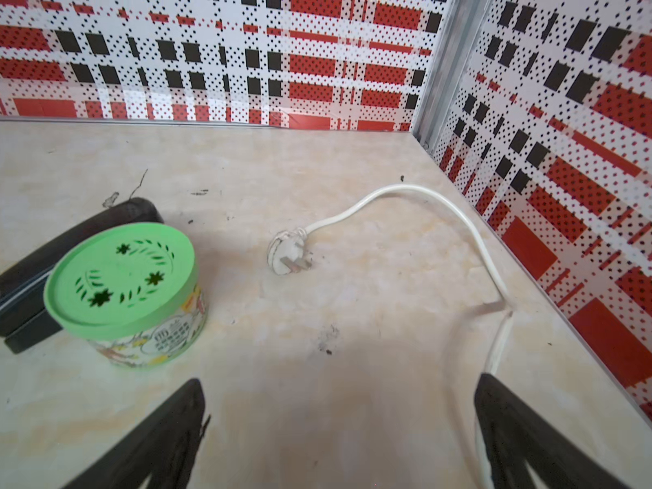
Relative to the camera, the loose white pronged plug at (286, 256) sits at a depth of 20.9 cm.
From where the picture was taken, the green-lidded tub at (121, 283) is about 14.8 cm away.
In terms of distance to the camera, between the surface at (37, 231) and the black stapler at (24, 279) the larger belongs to the surface at (37, 231).
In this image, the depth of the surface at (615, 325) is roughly 24.2 cm.
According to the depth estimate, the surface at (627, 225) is 22.8 cm from the camera.
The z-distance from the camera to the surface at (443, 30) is 38.6 cm.
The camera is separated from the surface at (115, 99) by 39.4 cm.
